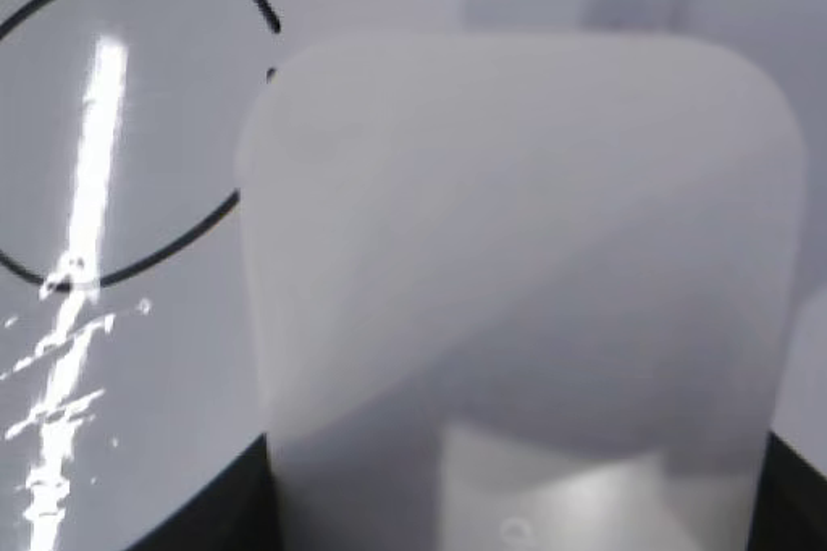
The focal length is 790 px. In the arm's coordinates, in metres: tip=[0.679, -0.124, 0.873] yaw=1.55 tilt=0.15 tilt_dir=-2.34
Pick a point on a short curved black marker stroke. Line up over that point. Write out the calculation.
Short curved black marker stroke: at (23, 272)
Spot straight below the gripper: (513, 466)
Offset right in the image ≈ -0.115 m
Offset up in the image ≈ 0.012 m
Image right, in the arm's axes = (cos(yaw), sin(yaw)) = (cos(1.55), sin(1.55)) = (0.021, 1.000)
Image up, in the arm's axes = (-sin(yaw), cos(yaw)) = (-1.000, 0.021)
Move = offset right * image right + offset up * image up = -0.115 * (0.021, 1.000) + 0.012 * (-1.000, 0.021) = (-0.014, -0.115) m
Goal = tip + move = (0.679, -0.124) + (-0.014, -0.115) = (0.665, -0.239) m
Distance to move = sqrt((-0.014)^2 + (-0.115)^2) = 0.116 m
Lined up before the move (within 0.02 m)? 0.116 >= 0.02, so no
